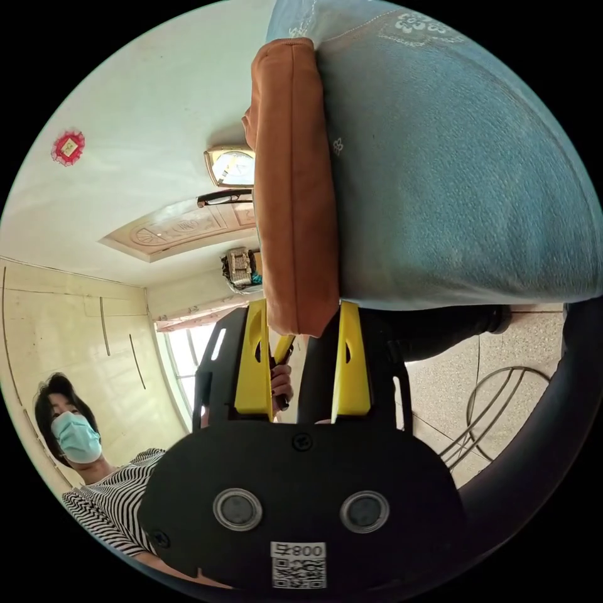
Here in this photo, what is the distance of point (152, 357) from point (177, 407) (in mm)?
1455

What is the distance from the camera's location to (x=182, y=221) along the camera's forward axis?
1.747 meters

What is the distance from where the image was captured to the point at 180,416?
3.399 metres

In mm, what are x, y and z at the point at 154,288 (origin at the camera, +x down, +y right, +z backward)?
(-418, -3525, -3274)

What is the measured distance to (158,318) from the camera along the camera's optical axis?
10.938 ft

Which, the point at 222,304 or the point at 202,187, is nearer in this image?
the point at 202,187

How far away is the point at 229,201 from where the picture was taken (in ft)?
5.102

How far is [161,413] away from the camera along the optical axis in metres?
2.776

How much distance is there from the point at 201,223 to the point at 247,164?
131.4 cm

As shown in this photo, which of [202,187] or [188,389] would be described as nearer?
[202,187]

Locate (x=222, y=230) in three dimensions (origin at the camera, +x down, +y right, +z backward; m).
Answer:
(-1.145, -1.242, -2.369)

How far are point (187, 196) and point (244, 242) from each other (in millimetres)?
1504

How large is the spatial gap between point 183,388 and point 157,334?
5.226 feet

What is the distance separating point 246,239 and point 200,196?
1.348m

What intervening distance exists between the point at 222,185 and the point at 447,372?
6.853 ft

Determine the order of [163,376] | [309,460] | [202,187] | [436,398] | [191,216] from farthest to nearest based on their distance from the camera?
1. [163,376]
2. [191,216]
3. [202,187]
4. [436,398]
5. [309,460]

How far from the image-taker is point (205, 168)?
100.8cm

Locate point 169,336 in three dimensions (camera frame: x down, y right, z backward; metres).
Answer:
(0.754, -3.384, -3.636)

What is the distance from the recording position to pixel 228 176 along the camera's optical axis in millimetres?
1118

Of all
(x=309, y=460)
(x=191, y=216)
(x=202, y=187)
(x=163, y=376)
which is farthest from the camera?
(x=163, y=376)

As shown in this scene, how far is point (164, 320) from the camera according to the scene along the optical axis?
3.325 metres

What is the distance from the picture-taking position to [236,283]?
9.738ft

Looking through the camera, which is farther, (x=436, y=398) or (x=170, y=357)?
(x=170, y=357)
